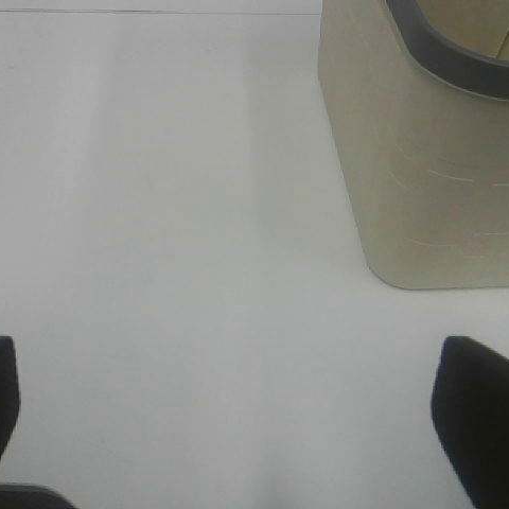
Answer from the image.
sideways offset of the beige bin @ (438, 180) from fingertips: 13.0 cm to the right
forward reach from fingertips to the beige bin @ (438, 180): 20.3 cm
